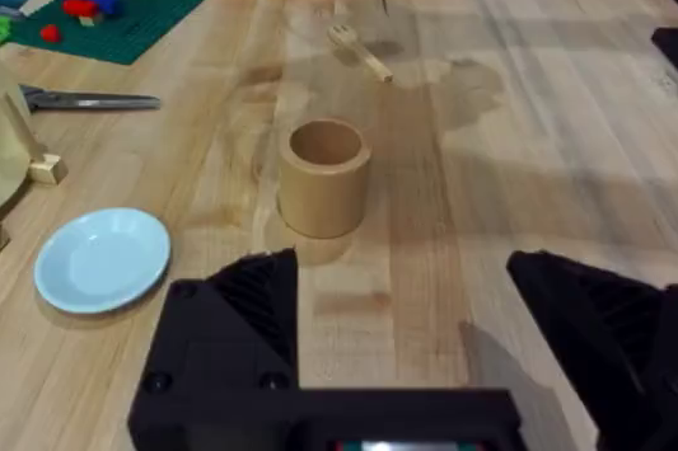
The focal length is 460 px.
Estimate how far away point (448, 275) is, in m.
0.28
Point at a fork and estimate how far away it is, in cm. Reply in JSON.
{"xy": [360, 51], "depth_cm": 45.9}
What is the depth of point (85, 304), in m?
0.26
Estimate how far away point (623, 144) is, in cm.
37.0
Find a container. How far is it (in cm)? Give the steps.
Location: (102, 255)
Edge pixels: (36, 260), (168, 260)
Size in the image = 168 - 36 = 132 px
Physical size ≈ 7.8 cm
Distance from the camera = focal length × physical size / size in the image = 460 × 7.8 / 132 = 27.2 cm
